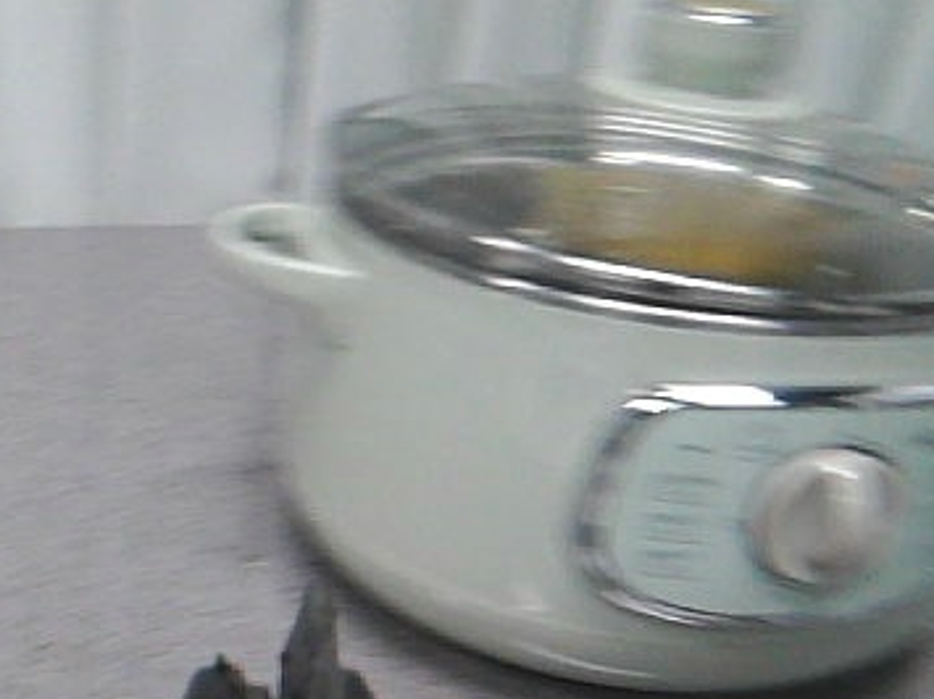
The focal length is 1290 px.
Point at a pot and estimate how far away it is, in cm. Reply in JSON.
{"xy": [653, 405], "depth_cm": 34.3}
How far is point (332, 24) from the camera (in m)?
0.785
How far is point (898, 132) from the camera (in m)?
0.906
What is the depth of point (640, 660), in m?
0.378
